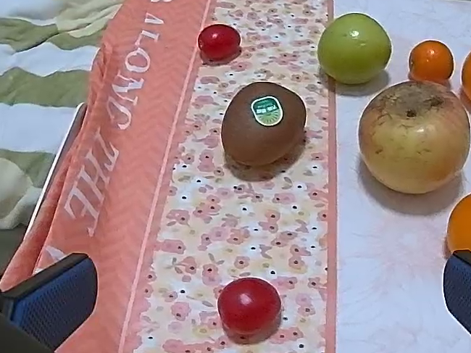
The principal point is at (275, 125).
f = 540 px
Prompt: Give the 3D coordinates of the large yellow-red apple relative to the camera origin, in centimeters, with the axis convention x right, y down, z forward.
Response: (8.2, 0.0, 31.1)

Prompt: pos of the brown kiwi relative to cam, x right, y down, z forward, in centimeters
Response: (-0.7, -0.7, 34.4)

